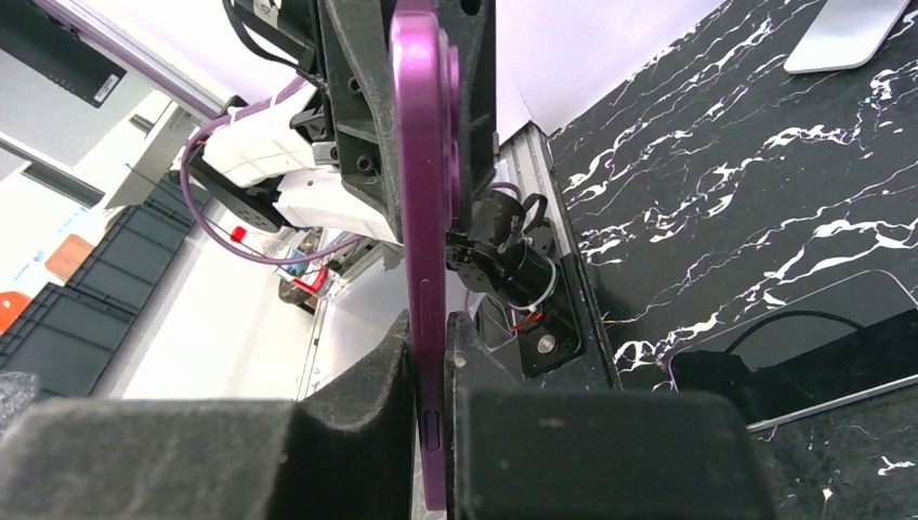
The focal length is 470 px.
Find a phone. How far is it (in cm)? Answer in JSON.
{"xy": [821, 354], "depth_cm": 28.8}
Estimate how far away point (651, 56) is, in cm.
59.8
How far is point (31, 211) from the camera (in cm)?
203.9
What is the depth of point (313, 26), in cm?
21.9
